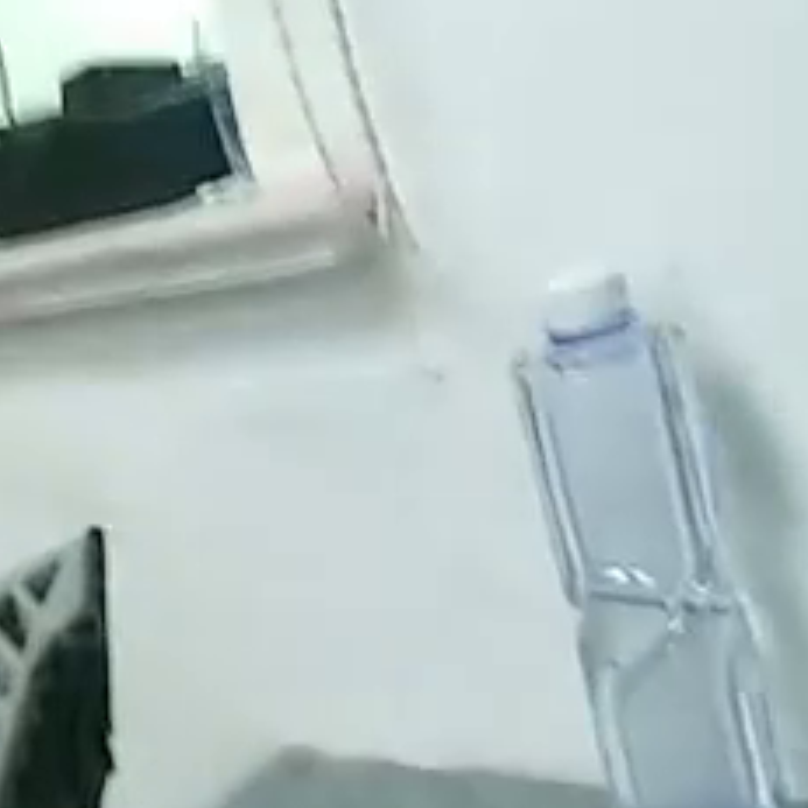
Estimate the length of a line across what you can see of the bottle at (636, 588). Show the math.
Actual size ~ 5.6 cm
Endpoints: (570, 604), (730, 567)
Size in the image = sqrt((730 - 570)**2 + (604 - 567)**2) = 164 px
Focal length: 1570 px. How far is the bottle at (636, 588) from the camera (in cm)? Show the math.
Distance = focal length * actual size / size in the image = 1570 * 5.6 / 164 = 53.6 cm
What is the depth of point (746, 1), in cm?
53.9
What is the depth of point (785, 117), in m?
0.539
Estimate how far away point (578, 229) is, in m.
0.598
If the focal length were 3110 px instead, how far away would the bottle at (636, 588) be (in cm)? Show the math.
Distance = focal length * actual size / size in the image = 3110 * 5.6 / 164 = 106.2 cm
